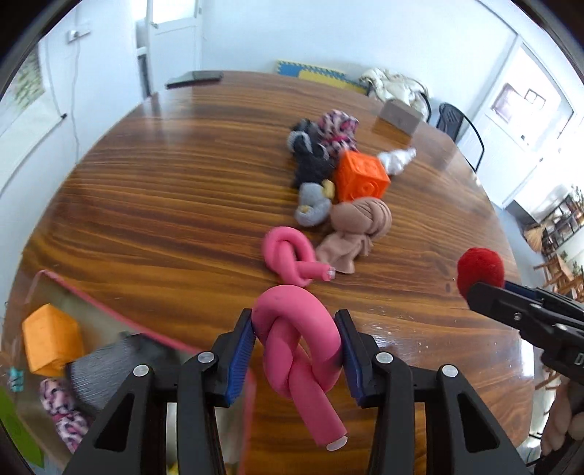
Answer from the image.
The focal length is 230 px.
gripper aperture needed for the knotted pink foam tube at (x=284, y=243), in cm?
approx. 4 cm
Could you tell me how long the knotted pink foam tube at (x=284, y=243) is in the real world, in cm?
approx. 6 cm
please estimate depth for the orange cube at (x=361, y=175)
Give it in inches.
approx. 9 in
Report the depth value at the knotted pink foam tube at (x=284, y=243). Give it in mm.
approx. 206 mm
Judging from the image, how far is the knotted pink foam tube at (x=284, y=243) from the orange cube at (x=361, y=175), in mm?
approx. 118 mm
